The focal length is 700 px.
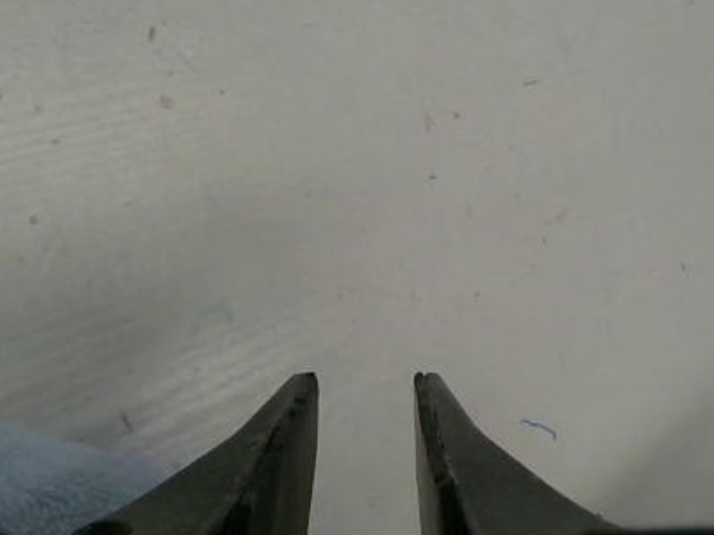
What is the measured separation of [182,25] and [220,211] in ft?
0.175

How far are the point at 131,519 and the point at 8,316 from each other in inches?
4.50

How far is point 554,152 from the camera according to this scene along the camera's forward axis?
0.964ft

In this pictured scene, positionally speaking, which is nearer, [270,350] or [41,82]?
[41,82]

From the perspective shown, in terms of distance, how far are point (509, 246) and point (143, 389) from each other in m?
0.152

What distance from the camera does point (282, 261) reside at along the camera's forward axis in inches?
8.54

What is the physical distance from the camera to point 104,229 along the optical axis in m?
0.187

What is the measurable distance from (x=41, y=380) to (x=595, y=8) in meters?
0.276

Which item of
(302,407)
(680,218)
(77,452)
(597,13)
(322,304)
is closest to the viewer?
(302,407)

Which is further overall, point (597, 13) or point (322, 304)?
point (597, 13)

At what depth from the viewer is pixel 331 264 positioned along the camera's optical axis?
0.745 feet

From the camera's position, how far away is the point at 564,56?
0.983ft

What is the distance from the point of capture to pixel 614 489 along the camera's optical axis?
0.315 meters

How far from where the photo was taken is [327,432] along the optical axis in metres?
0.224

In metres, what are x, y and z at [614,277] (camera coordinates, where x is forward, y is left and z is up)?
(0.318, -0.121, -0.005)

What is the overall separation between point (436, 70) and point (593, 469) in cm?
18.8

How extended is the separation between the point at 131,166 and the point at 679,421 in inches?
11.69

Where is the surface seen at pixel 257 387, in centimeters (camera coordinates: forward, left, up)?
(21.1, 2.9, -3.6)

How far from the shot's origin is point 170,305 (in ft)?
0.644

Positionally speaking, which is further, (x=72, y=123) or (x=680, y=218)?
(x=680, y=218)

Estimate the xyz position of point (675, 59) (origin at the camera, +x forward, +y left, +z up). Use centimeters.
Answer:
(35.3, -16.8, 10.9)

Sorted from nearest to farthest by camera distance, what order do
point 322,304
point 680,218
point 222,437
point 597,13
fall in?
point 222,437
point 322,304
point 597,13
point 680,218

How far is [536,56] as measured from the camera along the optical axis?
289mm
